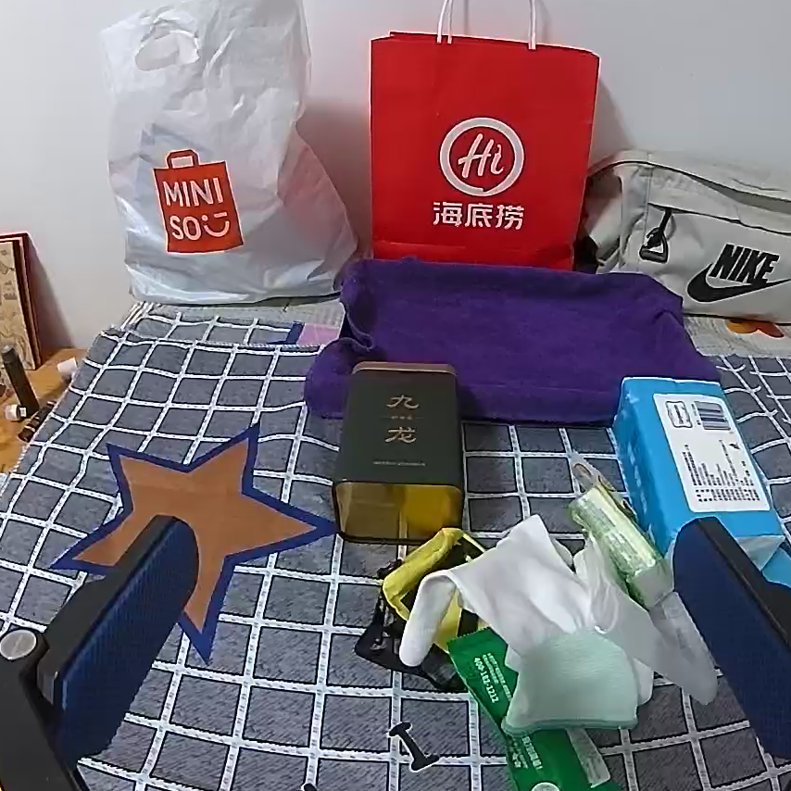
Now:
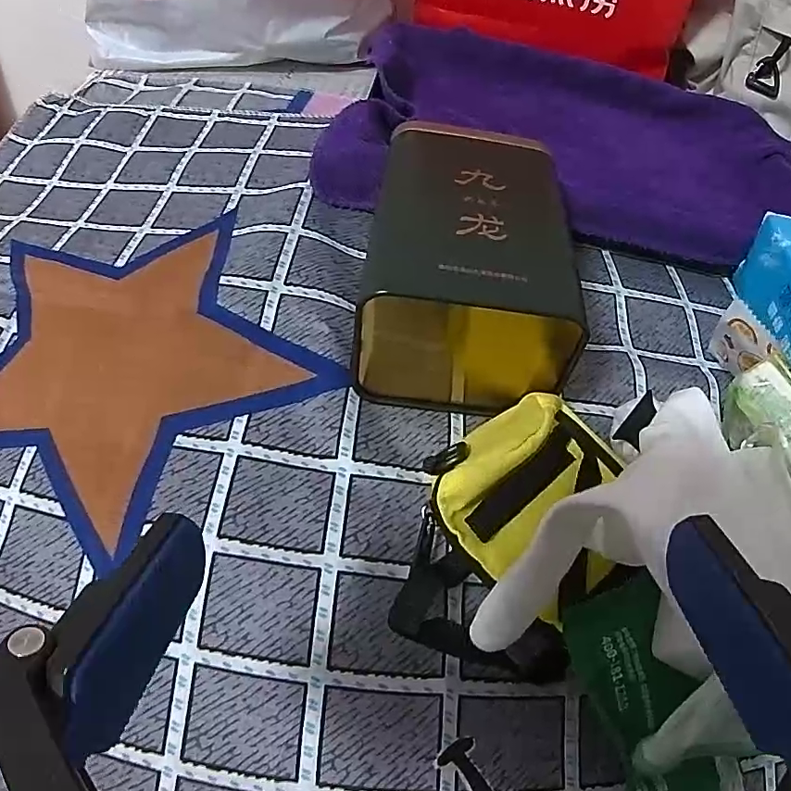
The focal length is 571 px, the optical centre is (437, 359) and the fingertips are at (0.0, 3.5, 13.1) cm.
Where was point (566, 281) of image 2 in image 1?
[454, 462]
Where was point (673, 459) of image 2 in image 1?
[501, 557]
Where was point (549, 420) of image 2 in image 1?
[448, 543]
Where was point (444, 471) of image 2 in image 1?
[386, 576]
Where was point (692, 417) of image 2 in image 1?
[529, 531]
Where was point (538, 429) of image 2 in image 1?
[439, 548]
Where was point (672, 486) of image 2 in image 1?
[491, 570]
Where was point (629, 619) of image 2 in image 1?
[491, 647]
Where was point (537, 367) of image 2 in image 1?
[446, 513]
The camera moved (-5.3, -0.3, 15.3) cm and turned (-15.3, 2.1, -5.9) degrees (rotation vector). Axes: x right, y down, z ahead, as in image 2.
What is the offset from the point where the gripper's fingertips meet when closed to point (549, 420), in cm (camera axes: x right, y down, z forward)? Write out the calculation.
Same point in image 1: (448, 543)
Lens distortion: small
Corrected for the turn = (448, 543) rotated by (15.3, -2.1, 5.9) degrees = (417, 384)
Shift in x = 417 − 549 = -132 px
Pixels from centre = 417 − 437 = -20 px
Depth = (focal length × move right − pixels from centre × move ahead) ÷ shift = (571 × (-5.3) − (-20) × 15.3) ÷ (-132) = (-3026.3 − (-306)) ÷ (-132) = -2720.3 ÷ (-132) = 20.6 cm
Right of the camera = (x − centre x) × depth ÷ focal length = (549 − 437) × 20.6 ÷ 571 = 4.0 cm
Down from the camera = (y − centre y) × depth ÷ focal length = (420 − 359) × 20.6 ÷ 571 = 2.2 cm
From the fingertips = (right, down, depth) − fingertips = (4.0, 2.2, 20.6) − (0.0, 3.5, 13.1) = (4.0, -1.3, 7.5) cm
Between the fingers? no
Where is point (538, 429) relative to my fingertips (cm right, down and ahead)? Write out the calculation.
Same point in image 1: (439, 548)
Lens distortion: small
Corrected for the turn = (439, 548) rotated by (15.3, -2.1, 5.9) degrees = (408, 388)
Shift in x = 408 − 538 = -130 px
Pixels from centre = 408 − 437 = -29 px
Depth = (focal length × move right − pixels from centre × move ahead) ÷ shift = (571 × (-5.3) − (-29) × 15.3) ÷ (-130) = (-3026.3 − (-443.7)) ÷ (-130) = -2582.6 ÷ (-130) = 19.9 cm
Right of the camera = (x − centre x) × depth ÷ focal length = (538 − 437) × 19.9 ÷ 571 = 3.5 cm
Down from the camera = (y − centre y) × depth ÷ focal length = (429 − 359) × 19.9 ÷ 571 = 2.4 cm
From the fingertips = (right, down, depth) − fingertips = (3.5, 2.4, 19.9) − (0.0, 3.5, 13.1) = (3.5, -1.1, 6.8) cm
Between the fingers? no
